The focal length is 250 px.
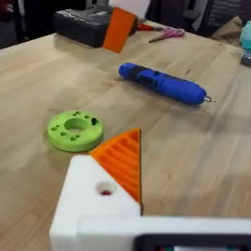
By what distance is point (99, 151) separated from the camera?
0.540 ft

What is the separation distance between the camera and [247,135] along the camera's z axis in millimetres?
473

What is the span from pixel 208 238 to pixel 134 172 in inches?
2.54

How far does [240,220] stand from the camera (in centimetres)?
10.2

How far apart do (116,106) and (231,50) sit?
563mm

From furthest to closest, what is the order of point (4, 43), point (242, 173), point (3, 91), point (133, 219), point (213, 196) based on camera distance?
point (4, 43)
point (3, 91)
point (242, 173)
point (213, 196)
point (133, 219)

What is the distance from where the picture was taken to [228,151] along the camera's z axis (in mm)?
430

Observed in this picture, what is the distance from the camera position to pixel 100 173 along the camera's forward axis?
140 millimetres

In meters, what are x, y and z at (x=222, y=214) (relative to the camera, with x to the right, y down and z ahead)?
(0.128, 0.118, 0.327)

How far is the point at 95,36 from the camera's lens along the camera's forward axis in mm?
705

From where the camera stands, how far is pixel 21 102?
0.485 m

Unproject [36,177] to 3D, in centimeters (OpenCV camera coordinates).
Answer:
(-12.0, 7.1, 34.8)

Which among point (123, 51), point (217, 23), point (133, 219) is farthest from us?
point (217, 23)

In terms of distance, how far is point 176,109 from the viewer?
0.519 metres

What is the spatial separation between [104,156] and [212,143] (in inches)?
12.96

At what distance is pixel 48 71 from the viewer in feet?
1.939

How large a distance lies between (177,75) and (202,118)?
0.607ft

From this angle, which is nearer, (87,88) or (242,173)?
(242,173)

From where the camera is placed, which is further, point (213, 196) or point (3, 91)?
point (3, 91)

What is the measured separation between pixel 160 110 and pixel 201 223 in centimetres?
41.8

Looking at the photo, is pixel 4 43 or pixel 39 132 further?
pixel 4 43

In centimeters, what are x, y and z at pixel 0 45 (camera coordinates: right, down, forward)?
(-123.2, -79.5, 258.5)

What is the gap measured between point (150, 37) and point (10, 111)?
561 millimetres
